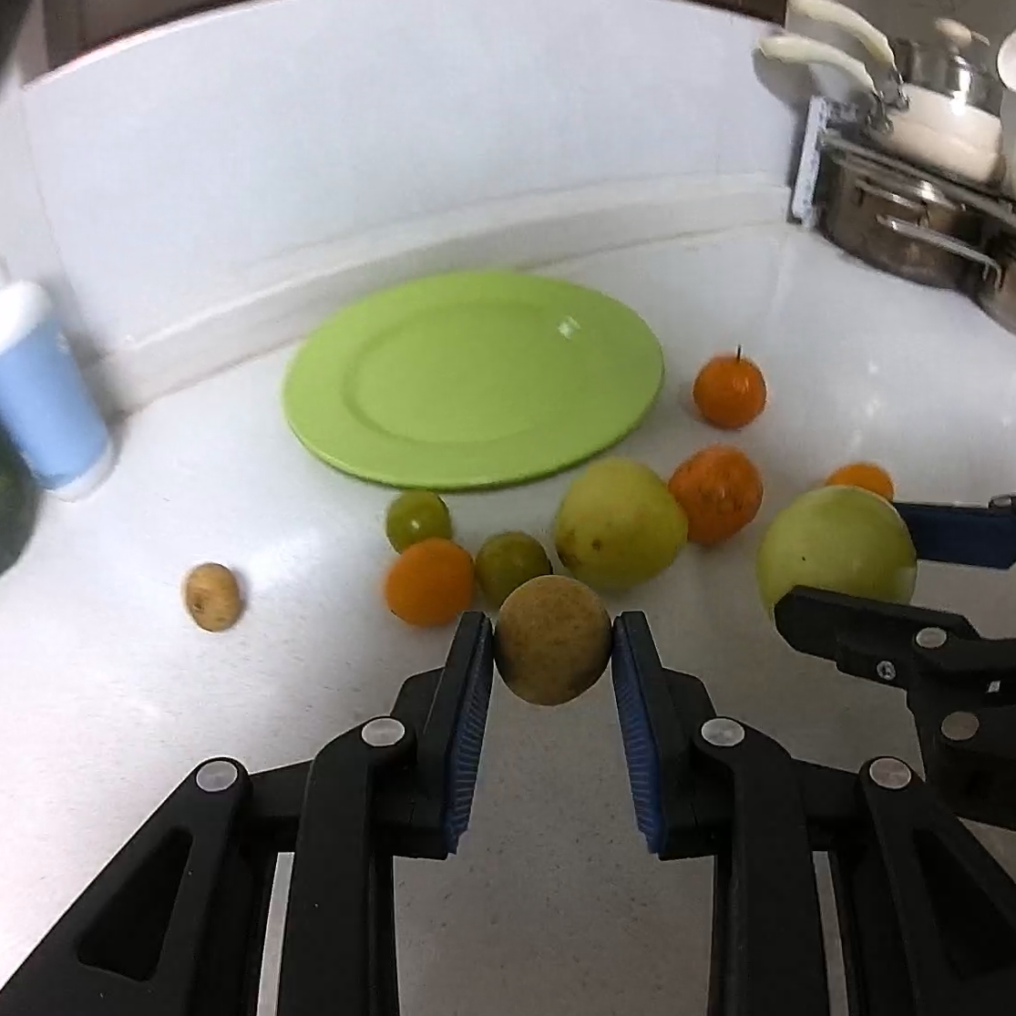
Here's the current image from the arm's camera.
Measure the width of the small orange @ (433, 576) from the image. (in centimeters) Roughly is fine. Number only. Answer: 3
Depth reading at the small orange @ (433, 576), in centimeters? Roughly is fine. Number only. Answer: 20
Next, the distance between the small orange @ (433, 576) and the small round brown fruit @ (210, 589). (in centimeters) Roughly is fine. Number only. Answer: 9
